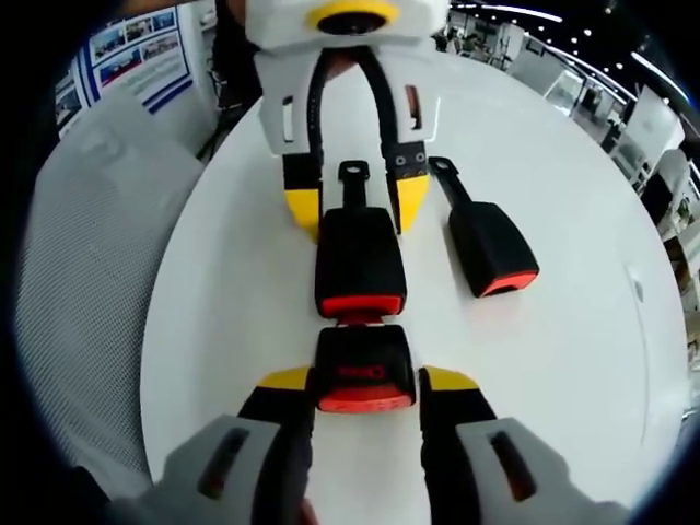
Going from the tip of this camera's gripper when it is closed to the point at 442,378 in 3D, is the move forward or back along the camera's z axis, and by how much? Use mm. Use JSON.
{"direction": "back", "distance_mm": 35}

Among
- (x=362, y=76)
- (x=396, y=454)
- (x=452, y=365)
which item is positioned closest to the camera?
(x=396, y=454)

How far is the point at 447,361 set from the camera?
5.05 inches

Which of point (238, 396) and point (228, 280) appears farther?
point (228, 280)

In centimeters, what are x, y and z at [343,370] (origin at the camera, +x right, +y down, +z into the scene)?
(-0.7, 5.1, 10.8)

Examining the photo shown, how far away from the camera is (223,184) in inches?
8.27

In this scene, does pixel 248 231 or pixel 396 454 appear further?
pixel 248 231

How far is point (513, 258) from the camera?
0.422ft

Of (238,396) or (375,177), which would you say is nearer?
(238,396)

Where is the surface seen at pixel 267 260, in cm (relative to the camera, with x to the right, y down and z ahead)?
(-6.8, -0.5, 16.3)

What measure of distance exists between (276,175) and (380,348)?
0.628 ft

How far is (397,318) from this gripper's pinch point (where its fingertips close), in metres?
0.040

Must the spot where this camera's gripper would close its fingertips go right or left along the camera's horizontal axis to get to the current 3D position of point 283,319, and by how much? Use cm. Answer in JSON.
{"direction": "left", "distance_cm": 5.2}

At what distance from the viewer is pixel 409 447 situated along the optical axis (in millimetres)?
103

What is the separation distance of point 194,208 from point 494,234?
0.278 m

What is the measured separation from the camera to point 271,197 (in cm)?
19.6

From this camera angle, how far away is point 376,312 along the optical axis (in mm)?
131

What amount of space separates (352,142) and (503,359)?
0.843 ft

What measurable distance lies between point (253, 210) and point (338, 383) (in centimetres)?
16.2

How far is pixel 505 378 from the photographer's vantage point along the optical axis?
0.119 m

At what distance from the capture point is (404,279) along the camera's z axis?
0.417ft

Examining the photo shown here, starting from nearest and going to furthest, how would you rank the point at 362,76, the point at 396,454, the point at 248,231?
the point at 396,454
the point at 248,231
the point at 362,76

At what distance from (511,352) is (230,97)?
1.951 m

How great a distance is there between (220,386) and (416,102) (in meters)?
0.210

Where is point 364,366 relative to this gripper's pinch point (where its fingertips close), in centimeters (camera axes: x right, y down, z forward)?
(-0.1, -1.2, -1.7)

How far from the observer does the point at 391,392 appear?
10.1cm

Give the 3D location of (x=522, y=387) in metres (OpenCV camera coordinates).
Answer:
(0.114, 0.083, 0.115)
